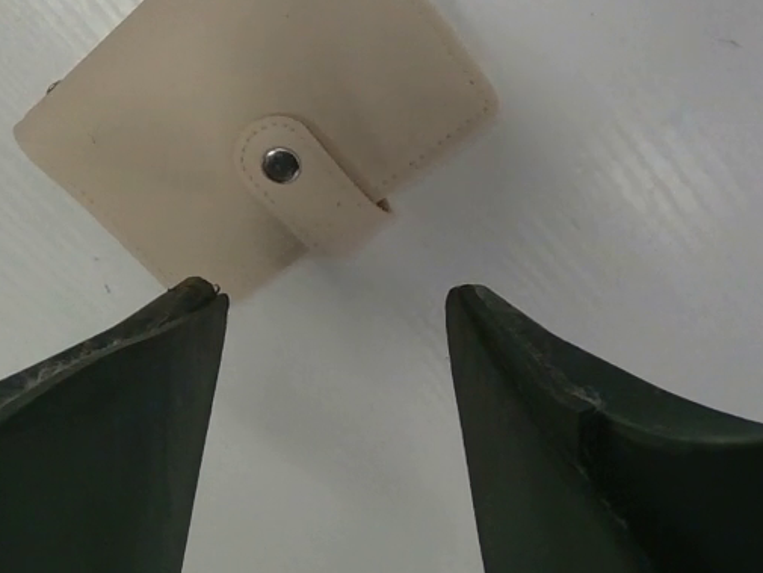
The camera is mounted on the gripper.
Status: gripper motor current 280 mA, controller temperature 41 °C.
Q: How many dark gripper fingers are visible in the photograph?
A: Two
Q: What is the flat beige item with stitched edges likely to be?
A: A wallet or card holder
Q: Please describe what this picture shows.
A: A beige wallet-like item with a strap fastened by a metal snap lies on a pale surface, with two dark gripper fingers in the foreground.
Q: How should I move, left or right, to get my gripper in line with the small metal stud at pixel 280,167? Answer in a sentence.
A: With the gripper as reference, the small metal stud at pixel 280,167 sits to the left.
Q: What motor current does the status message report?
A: The reported gripper motor current is 280 mA.
